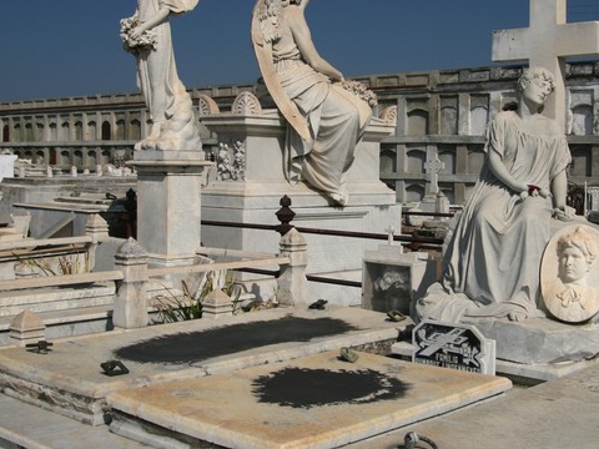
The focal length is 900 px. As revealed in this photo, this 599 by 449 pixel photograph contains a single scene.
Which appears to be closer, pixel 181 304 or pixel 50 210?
pixel 181 304

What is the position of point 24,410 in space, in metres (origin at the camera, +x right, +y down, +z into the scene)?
(-1.69, 1.15, 5.76)

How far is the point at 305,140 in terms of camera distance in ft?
36.9

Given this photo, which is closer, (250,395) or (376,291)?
(250,395)

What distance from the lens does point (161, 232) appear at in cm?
1027

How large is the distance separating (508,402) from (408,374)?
846mm

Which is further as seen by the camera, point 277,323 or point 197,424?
point 277,323

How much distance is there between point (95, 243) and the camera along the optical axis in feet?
38.0

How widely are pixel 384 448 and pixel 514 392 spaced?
1569 mm

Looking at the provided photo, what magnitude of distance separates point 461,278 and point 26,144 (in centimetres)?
6762

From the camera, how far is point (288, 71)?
37.1 ft

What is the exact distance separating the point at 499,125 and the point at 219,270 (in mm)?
3359

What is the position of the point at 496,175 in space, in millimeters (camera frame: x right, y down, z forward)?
(1623, -406, 7335)

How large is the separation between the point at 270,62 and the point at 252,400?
22.2 feet

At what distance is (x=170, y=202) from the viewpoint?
10.2m

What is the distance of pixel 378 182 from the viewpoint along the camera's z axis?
12.5 meters

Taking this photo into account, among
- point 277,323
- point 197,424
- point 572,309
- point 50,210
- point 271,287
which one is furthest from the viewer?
point 50,210

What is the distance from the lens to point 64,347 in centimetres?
680

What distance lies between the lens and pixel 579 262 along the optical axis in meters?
6.64

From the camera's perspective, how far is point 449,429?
184 inches

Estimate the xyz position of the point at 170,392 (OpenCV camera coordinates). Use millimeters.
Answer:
(-760, 991, 5451)

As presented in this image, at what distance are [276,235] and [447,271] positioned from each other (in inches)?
162

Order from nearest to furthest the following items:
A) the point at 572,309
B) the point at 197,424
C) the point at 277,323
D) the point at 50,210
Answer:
the point at 197,424 → the point at 572,309 → the point at 277,323 → the point at 50,210
